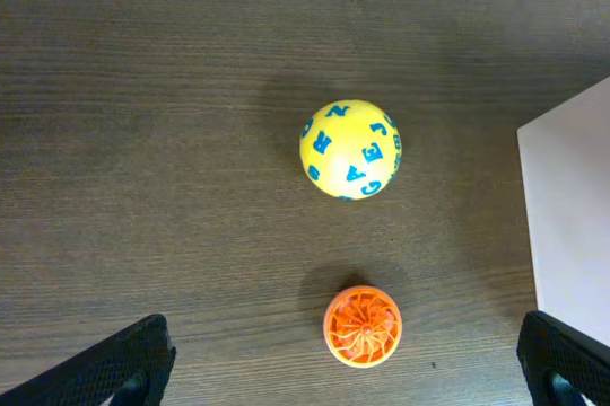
<question>gripper needs to close in on the yellow ball — up or down in the frame?
A. up
B. down</question>
<answer>A. up</answer>
<question>Take the yellow ball as the reference point: in the frame, is the orange disc up or down from it?
A. down
B. up</question>
<answer>A. down</answer>
